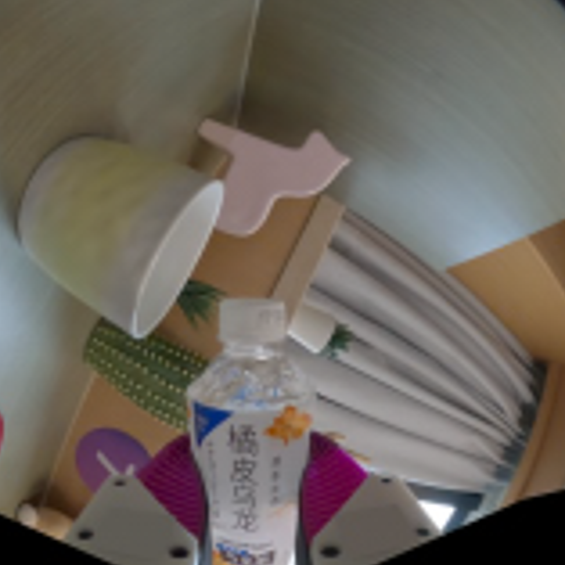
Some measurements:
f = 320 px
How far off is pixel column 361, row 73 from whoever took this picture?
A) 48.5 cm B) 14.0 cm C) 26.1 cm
C)

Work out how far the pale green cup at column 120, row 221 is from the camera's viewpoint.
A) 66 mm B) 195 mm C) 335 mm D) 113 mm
D)

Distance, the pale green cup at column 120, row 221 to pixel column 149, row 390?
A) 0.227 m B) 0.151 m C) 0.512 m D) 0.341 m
A)

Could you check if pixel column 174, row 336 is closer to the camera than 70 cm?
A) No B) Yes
B)

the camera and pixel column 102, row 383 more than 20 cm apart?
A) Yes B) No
A)

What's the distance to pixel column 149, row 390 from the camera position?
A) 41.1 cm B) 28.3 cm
B)

